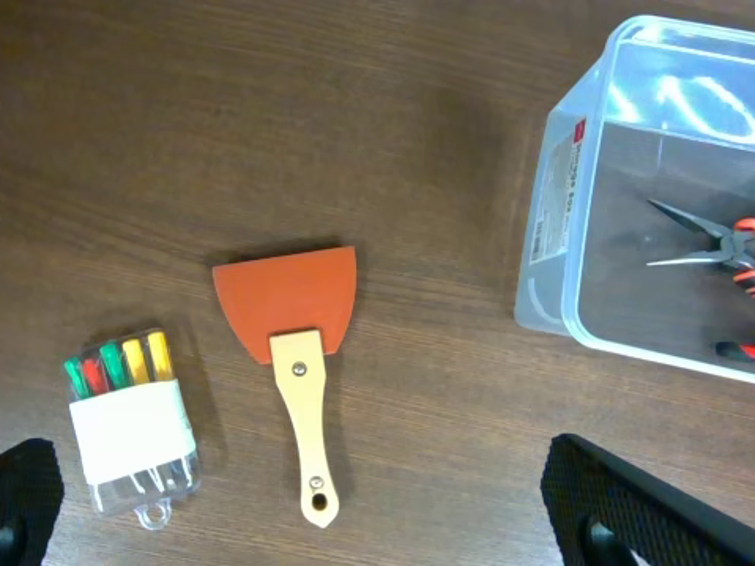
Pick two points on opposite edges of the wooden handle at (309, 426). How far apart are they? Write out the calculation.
Real size ≈ 12.8 cm
Edges: (293, 332), (326, 525)
Size in the image = √((326 - 293)² + (525 - 332)²) = 196 px
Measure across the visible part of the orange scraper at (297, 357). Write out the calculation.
Real size ≈ 18.1 cm
Edges: (283, 257), (323, 527)
Size in the image = √((323 - 283)² + (527 - 257)²) = 273 px
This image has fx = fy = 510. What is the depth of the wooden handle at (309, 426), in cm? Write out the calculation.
Depth = focal length · real size / size in the image = 510 · 12.8 / 196 = 33.3 cm
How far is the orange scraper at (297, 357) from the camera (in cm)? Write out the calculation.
Depth = focal length · real size / size in the image = 510 · 18.1 / 273 = 33.8 cm
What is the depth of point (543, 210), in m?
0.337
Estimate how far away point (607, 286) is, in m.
0.364
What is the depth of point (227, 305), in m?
0.350
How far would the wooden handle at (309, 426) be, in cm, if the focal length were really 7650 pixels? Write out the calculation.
Depth = focal length · real size / size in the image = 7650 · 12.8 / 196 = 499.6 cm
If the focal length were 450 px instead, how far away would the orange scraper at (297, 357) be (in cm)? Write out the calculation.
Depth = focal length · real size / size in the image = 450 · 18.1 / 273 = 29.8 cm
